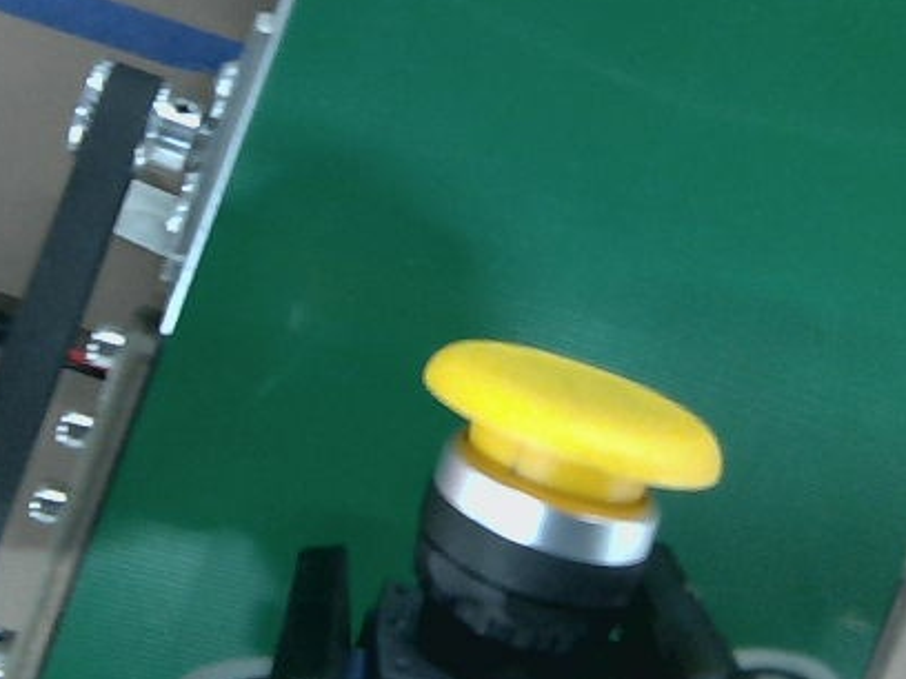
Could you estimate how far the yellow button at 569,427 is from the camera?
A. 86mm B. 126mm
B. 126mm
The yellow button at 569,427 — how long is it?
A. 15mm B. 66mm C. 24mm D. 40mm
D. 40mm
